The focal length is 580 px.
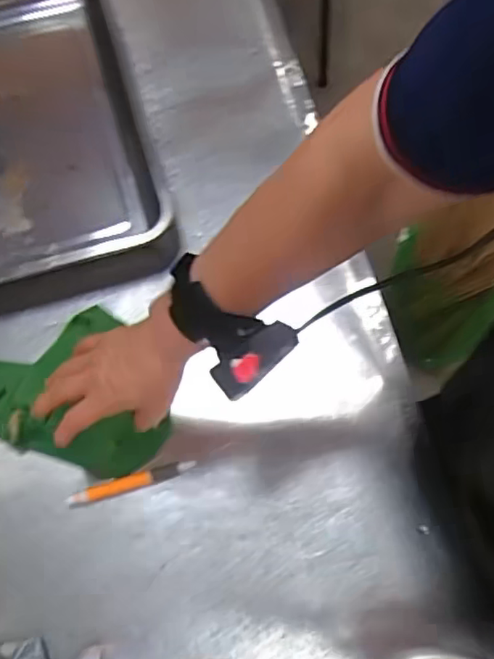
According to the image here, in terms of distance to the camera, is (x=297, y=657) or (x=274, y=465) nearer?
(x=297, y=657)

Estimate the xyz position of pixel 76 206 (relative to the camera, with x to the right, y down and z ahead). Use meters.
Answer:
(-0.191, -0.128, 0.717)

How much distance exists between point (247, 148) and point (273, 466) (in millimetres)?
369

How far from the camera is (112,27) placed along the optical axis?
777 millimetres

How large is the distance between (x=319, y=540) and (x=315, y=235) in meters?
0.30

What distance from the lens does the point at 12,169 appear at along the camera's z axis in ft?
2.42

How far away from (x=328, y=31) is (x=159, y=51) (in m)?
0.84

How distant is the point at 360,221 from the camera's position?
14.72 inches

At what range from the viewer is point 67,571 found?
1.730 ft

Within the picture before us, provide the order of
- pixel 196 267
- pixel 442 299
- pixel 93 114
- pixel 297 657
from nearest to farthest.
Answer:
1. pixel 196 267
2. pixel 297 657
3. pixel 93 114
4. pixel 442 299

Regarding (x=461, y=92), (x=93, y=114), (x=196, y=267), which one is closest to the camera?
(x=461, y=92)

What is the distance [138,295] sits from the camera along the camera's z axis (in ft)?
2.12

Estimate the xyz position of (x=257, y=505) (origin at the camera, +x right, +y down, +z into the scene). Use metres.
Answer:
(0.011, 0.176, 0.554)

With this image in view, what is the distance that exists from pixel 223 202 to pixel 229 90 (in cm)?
14.7

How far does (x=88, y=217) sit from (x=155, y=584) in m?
0.41

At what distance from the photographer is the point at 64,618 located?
50.6 centimetres

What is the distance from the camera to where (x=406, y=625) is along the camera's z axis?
0.49 meters

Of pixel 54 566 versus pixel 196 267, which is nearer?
pixel 196 267

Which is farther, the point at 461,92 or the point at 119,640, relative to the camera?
the point at 119,640

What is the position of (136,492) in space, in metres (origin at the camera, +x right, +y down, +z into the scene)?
(-0.110, 0.163, 0.562)

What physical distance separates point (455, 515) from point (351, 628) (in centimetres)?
14.9

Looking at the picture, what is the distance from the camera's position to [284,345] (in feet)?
1.44

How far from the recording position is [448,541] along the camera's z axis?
524mm
